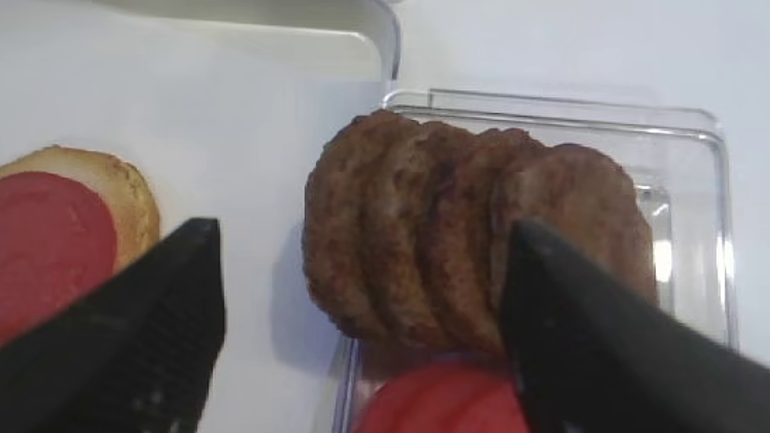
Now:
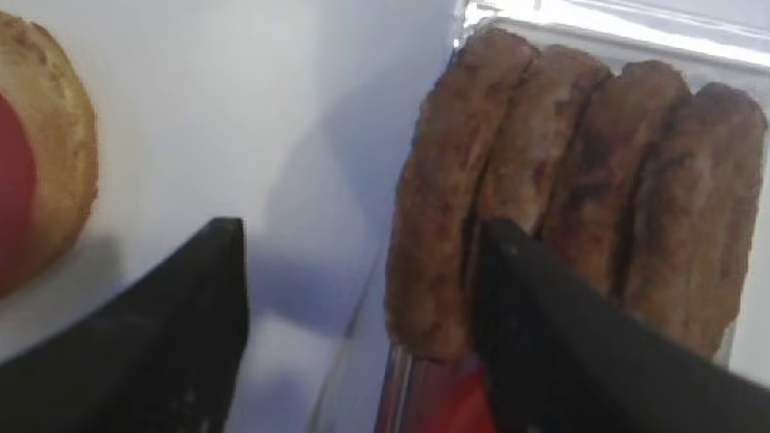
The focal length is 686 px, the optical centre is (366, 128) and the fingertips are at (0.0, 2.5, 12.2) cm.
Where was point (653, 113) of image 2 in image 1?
[494, 149]
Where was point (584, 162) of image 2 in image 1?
[440, 177]
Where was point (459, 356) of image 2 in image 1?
[370, 323]
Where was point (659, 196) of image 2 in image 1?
[501, 199]
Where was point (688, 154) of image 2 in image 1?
[518, 170]
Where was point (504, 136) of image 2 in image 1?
[378, 160]
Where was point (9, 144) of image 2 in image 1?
[101, 226]
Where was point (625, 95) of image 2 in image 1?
[473, 140]
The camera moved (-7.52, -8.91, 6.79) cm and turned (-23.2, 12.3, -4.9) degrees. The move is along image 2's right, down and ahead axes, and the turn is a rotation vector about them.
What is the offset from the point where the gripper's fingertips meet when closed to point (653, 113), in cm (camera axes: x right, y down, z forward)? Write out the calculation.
Match in image 1: (494, 149)
Lens distortion: small
With the camera's turn undone = (494, 149) rotated by (23.2, -12.3, 4.9) degrees = (357, -135)
Shift in x = 357 - 653 = -296 px
Pixels from centre = 357 - 366 = -9 px
Depth = (focal length * move right - pixels from centre * move ahead) / shift = (686 * (-7.52) - (-9) * 6.79) / (-296) = (-5158.72 - (-61.11)) / (-296) = -5097.61 / (-296) = 17.2 cm
Right of the camera = (x - centre x) * depth / focal length = (653 - 366) * 17.2 / 686 = 7.2 cm
Down from the camera = (y - centre y) * depth / focal length = (113 - 128) * 17.2 / 686 = -0.4 cm
Offset = (right, down, depth) - fingertips = (7.2, -0.4, 17.2) - (0.0, 2.5, 12.2) = (7.2, -2.9, 5.0) cm
Between the fingers? no
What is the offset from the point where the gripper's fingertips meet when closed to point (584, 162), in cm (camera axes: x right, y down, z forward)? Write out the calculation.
Match in image 1: (440, 177)
Lens distortion: small
With the camera's turn undone = (440, 177) rotated by (23.2, -12.3, 4.9) degrees = (298, -111)
Shift in x = 298 - 584 = -286 px
Pixels from centre = 298 - 366 = -68 px
Depth = (focal length * move right - pixels from centre * move ahead) / shift = (686 * (-7.52) - (-68) * 6.79) / (-286) = (-5158.72 - (-461.72)) / (-286) = -4697 / (-286) = 16.4 cm
Right of the camera = (x - centre x) * depth / focal length = (584 - 366) * 16.4 / 686 = 5.2 cm
Down from the camera = (y - centre y) * depth / focal length = (162 - 128) * 16.4 / 686 = 0.8 cm
Offset = (right, down, depth) - fingertips = (5.2, 0.8, 16.4) - (0.0, 2.5, 12.2) = (5.2, -1.7, 4.2) cm
Between the fingers? no
